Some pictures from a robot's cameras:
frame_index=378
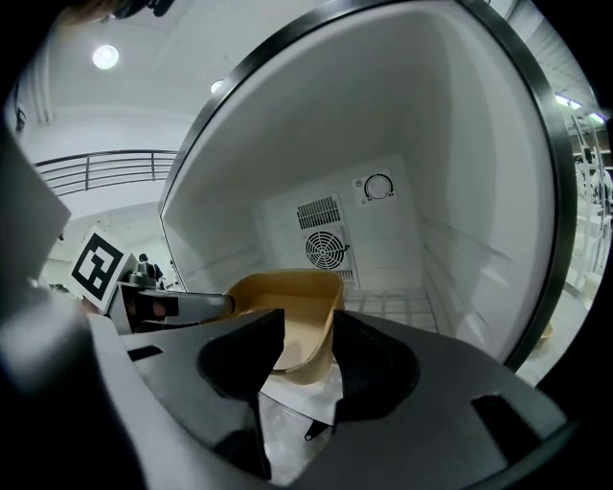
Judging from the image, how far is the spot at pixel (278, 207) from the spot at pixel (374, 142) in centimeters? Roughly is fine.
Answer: About 23 cm.
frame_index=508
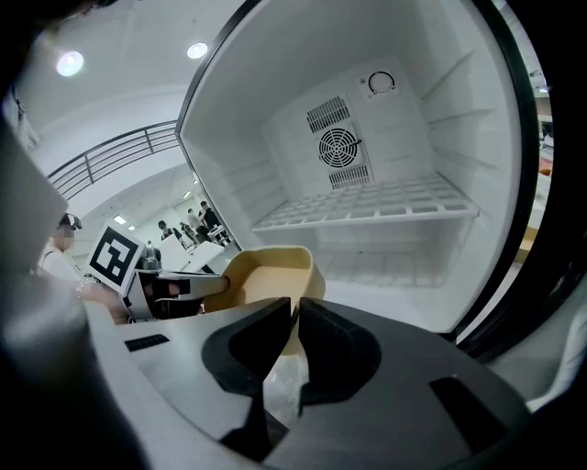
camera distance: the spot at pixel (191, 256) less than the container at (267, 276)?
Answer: Nope.
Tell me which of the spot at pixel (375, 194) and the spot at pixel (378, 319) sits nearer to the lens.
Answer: The spot at pixel (378, 319).
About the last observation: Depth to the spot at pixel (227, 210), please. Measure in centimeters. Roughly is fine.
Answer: About 26 cm.
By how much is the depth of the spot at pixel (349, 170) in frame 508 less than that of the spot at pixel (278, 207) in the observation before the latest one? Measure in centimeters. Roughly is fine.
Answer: 4 cm.
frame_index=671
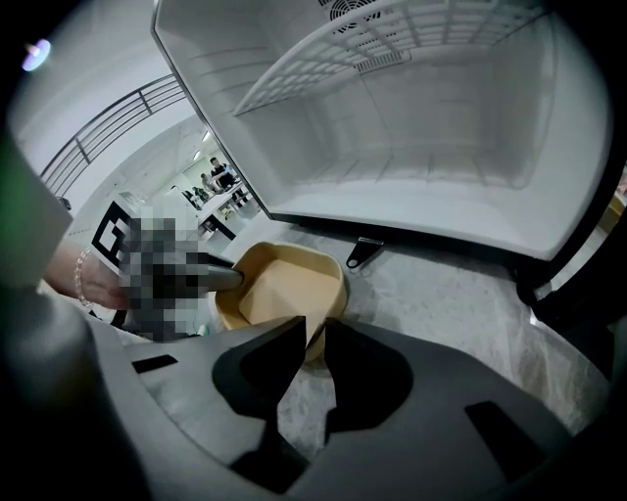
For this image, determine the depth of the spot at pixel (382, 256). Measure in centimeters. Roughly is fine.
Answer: About 16 cm.
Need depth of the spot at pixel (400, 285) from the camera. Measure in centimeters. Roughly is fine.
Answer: About 13 cm.
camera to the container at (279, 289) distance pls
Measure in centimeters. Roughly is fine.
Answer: About 19 cm.
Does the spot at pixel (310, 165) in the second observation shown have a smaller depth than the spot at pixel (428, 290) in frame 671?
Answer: Nope.
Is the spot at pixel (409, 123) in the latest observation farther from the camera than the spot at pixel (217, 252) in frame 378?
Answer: Nope.
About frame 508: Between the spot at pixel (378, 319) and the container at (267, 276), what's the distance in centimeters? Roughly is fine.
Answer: About 16 cm.
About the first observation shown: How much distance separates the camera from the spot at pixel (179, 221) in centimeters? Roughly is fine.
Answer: About 21 cm.
